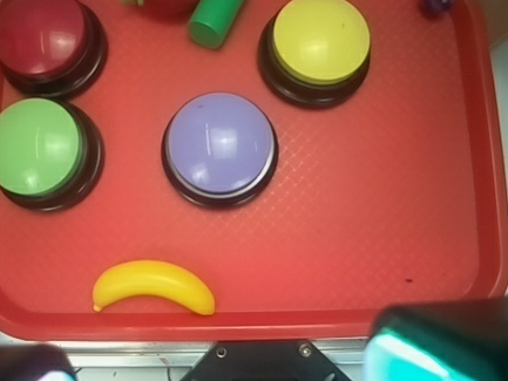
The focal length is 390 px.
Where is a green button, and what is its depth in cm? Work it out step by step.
Pixel: (32, 147)
Endpoints: (33, 99), (33, 195)
Apparent size = 195 - 99 = 96 px
Real size: about 6.8 cm
Distance from the camera = focal length * real size / apparent size = 390 * 6.8 / 96 = 27.6 cm
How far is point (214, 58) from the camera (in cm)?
30.3
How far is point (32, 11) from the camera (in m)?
0.269
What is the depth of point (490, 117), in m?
0.286
